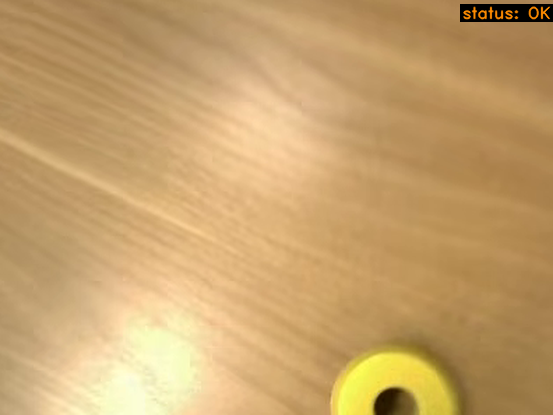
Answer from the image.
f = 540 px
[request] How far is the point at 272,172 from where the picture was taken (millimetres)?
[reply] 252 millimeters
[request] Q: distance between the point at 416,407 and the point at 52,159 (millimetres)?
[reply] 205 millimeters
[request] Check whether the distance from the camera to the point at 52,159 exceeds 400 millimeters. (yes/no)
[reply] no
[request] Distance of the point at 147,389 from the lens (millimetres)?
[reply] 235 millimeters
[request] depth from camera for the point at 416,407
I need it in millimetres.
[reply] 199 millimeters
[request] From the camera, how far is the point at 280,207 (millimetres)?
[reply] 247 millimeters
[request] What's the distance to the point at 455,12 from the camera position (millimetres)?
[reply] 257 millimeters
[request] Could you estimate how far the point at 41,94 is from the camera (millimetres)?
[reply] 284 millimeters
